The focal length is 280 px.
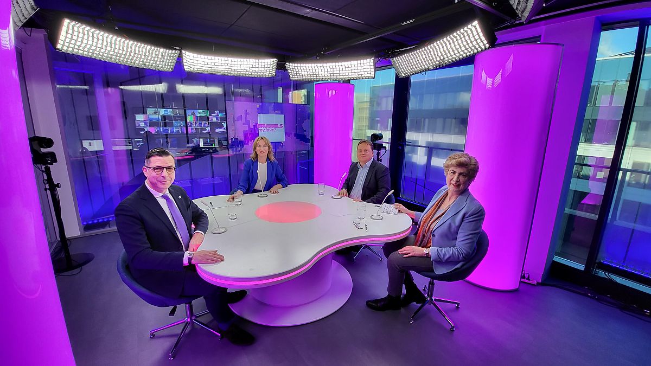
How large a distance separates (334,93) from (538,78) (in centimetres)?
330

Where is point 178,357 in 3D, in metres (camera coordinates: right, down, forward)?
(-1.19, 1.41, 2.23)

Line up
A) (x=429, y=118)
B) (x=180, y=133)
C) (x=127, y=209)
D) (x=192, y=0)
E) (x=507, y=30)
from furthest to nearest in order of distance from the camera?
(x=429, y=118), (x=180, y=133), (x=507, y=30), (x=192, y=0), (x=127, y=209)

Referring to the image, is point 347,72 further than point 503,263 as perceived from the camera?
Yes

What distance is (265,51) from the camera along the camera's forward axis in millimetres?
4820

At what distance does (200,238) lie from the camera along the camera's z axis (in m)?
2.24

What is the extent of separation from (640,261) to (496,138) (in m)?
2.32

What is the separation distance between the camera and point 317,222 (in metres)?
2.63

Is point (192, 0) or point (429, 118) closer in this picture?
point (192, 0)

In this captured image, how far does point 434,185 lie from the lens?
9.45m

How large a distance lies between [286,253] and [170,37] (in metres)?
3.86

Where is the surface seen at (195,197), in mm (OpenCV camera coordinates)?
(-2805, 305, 5957)

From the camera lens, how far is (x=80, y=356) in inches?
87.2

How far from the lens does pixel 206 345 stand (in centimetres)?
236

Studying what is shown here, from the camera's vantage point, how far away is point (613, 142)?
121 inches

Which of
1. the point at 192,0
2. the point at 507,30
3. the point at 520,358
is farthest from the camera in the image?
the point at 507,30

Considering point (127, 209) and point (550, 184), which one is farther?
point (550, 184)

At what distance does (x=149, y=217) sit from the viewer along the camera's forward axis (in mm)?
2021

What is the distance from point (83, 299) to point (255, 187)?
7.32 feet

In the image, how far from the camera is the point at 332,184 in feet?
18.5

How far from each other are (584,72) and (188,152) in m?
6.04

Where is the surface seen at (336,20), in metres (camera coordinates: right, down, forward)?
(0.13, -1.90, 3.24)

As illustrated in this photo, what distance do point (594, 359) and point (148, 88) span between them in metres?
6.76
